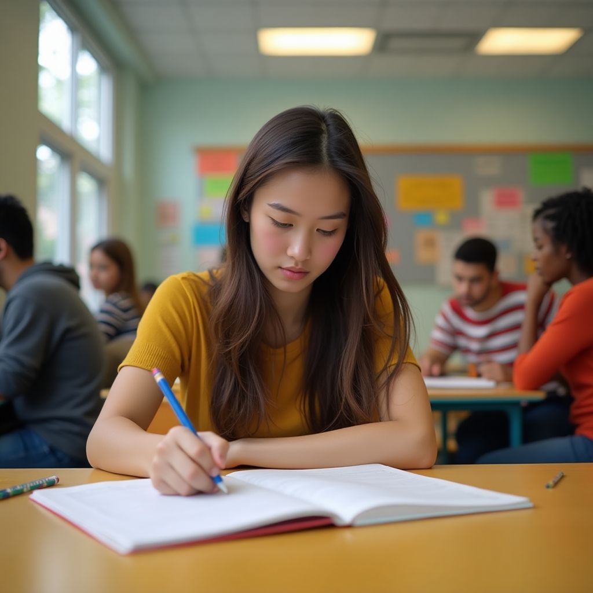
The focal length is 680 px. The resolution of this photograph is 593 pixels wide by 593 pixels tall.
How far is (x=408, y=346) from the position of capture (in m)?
1.32

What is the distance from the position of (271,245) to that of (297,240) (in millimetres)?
55

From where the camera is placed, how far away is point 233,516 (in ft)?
2.36

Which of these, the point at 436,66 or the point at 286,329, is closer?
the point at 286,329

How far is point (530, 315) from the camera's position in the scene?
278cm

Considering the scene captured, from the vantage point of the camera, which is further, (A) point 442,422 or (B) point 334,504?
(A) point 442,422

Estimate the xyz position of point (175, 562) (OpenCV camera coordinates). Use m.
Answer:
(-0.11, 0.25, 0.64)

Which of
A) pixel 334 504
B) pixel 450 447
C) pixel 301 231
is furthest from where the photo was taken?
pixel 450 447

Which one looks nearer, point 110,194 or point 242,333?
point 242,333

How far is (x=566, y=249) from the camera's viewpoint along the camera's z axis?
2371 mm

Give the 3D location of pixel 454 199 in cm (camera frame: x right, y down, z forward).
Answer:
(131, -80, 559)

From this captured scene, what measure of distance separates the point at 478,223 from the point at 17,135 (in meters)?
3.62

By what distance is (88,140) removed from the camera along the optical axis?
16.0 ft

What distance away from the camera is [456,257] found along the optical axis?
10.4ft

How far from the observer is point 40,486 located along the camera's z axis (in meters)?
0.92

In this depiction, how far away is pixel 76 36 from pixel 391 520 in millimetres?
4467

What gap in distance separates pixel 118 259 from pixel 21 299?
180 centimetres

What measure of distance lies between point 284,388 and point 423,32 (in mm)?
3985

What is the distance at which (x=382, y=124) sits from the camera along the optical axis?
18.4ft

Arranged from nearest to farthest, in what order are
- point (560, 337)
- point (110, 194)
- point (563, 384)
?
point (560, 337)
point (563, 384)
point (110, 194)

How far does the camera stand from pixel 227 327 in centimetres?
129

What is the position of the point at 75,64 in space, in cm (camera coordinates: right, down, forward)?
(-146, -154, 449)

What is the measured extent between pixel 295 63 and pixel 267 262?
440 cm
